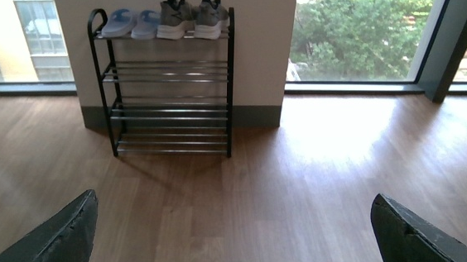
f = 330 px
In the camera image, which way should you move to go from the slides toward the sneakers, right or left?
right
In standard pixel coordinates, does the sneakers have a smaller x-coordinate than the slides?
no
